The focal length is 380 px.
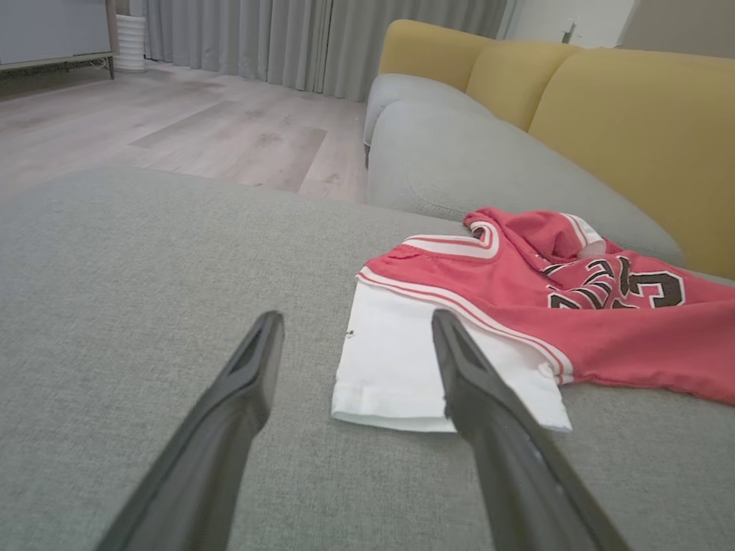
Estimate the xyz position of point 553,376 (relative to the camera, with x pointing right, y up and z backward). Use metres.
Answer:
(0.114, -0.062, -0.228)

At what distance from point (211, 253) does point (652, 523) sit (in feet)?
1.05

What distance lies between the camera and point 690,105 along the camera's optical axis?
809 millimetres

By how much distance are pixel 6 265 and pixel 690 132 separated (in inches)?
44.25

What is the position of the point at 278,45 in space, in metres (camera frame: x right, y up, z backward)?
(-0.778, 2.008, -3.273)

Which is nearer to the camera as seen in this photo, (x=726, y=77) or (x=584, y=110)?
(x=726, y=77)

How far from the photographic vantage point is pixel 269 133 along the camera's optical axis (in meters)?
2.00

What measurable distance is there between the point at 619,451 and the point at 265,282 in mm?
245

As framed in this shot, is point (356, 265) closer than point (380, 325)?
No

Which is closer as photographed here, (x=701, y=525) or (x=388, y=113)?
(x=701, y=525)

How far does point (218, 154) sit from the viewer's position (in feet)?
5.20

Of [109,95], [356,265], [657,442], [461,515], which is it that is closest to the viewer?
[461,515]

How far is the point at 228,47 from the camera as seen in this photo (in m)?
3.29

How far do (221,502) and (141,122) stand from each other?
2.15 meters

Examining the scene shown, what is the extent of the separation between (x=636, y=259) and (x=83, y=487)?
45.8cm

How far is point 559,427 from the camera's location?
0.19 m

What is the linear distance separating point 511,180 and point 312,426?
0.66 meters

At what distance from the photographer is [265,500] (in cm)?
15.5

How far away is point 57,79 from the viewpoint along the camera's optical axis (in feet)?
7.15

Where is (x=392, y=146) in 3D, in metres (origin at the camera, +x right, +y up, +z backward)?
(0.063, 0.328, -0.966)

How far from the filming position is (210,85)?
281.2cm

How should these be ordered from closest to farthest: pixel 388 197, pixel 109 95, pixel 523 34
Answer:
pixel 388 197
pixel 109 95
pixel 523 34

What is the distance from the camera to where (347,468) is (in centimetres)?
17.2
